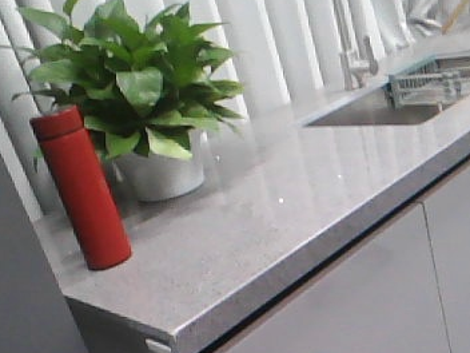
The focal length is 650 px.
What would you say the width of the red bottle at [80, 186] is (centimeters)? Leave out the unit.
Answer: 6.4
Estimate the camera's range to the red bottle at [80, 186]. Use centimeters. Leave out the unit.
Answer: 89.6
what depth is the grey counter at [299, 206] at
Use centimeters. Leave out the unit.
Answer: 99.4
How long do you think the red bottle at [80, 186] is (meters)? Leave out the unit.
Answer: 0.230
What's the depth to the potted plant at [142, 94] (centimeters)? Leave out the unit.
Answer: 100.1
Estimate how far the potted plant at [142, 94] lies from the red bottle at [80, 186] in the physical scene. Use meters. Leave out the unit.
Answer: 0.190
